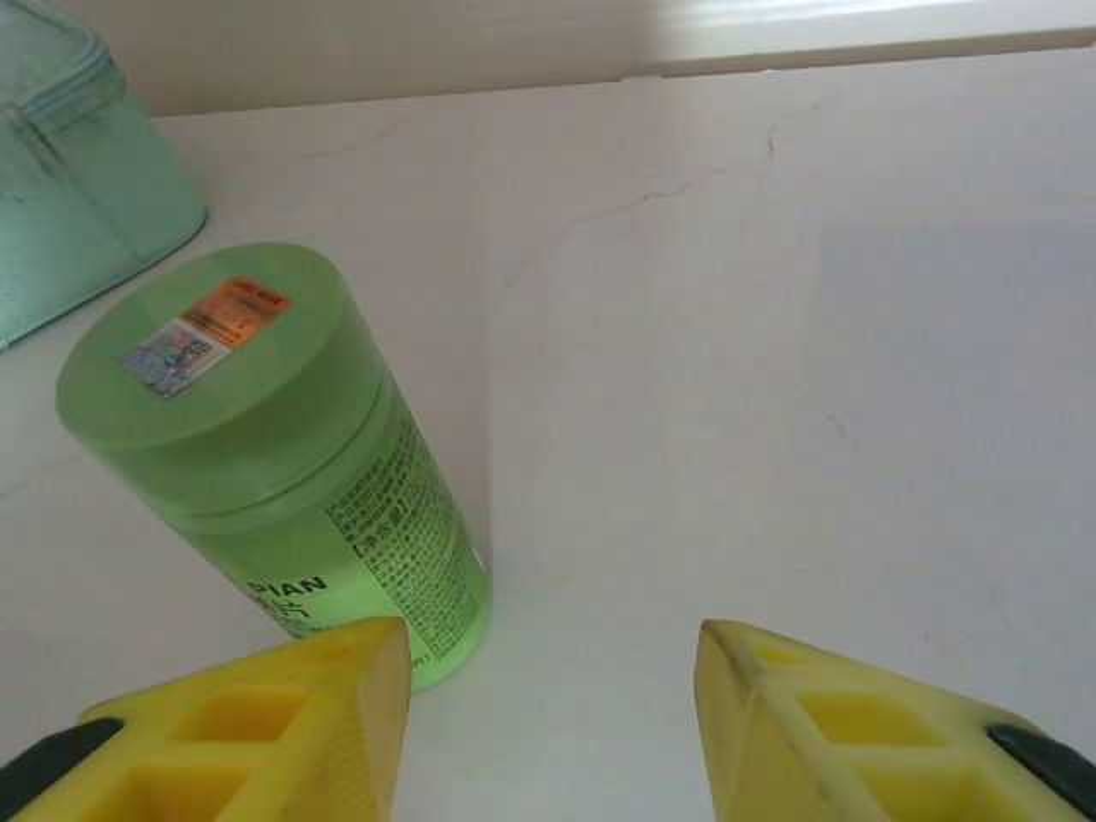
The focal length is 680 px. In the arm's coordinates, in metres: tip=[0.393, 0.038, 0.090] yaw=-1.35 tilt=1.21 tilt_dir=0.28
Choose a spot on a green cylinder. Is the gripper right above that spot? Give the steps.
Green cylinder: pixel (274, 446)
Going straight down, the gripper lands at: (609, 788)
Offset right in the image ≈ -0.039 m
Offset up in the image ≈ 0.026 m
Image right, in the arm's axes = (cos(yaw), sin(yaw)) = (cos(-1.35), sin(-1.35)) = (0.219, -0.976)
Image up, in the arm's axes = (-sin(yaw), cos(yaw)) = (0.976, 0.219)
Move = offset right × image right + offset up × image up = -0.039 × (0.219, -0.976) + 0.026 × (0.976, 0.219) = (0.017, 0.044) m
Target = tip + move = (0.393, 0.038) + (0.017, 0.044) = (0.410, 0.082) m
Length of the move = √(0.017² + 0.044²) = 0.047 m
Lined up (within 0.02 m)? 0.047 ≥ 0.02, so no
